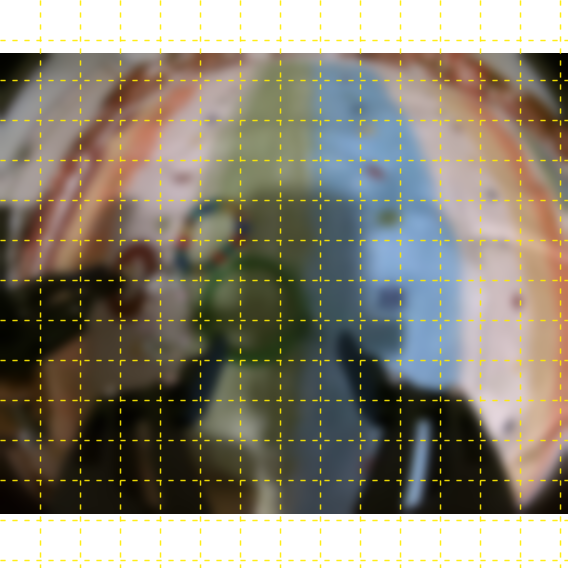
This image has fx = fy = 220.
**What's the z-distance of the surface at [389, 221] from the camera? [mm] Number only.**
144

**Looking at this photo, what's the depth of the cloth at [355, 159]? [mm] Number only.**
169

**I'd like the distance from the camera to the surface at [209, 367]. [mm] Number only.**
88

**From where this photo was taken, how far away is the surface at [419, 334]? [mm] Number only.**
123

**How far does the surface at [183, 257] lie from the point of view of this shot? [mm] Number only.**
163

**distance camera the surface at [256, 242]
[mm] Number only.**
158

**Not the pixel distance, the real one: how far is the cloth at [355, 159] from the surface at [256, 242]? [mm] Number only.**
119

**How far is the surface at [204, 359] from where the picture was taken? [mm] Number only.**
88

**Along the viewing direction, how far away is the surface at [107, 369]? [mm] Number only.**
143

